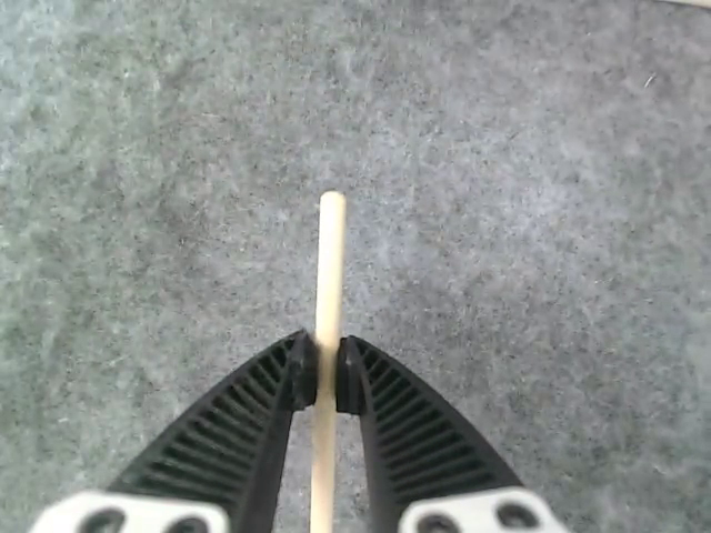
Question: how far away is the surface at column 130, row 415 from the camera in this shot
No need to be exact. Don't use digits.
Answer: One hundred sixty-four millimetres

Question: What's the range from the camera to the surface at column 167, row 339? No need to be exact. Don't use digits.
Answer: One hundred sixty-seven millimetres

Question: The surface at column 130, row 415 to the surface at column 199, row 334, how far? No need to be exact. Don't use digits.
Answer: Thirty-four millimetres

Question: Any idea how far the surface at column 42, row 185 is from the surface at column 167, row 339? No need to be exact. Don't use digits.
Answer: Seventy-two millimetres

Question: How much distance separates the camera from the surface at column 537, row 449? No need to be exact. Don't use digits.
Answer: One hundred fifty-five millimetres

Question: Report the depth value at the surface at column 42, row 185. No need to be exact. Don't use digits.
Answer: One hundred seventy-seven millimetres

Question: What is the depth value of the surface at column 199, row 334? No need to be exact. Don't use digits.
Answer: One hundred sixty-six millimetres

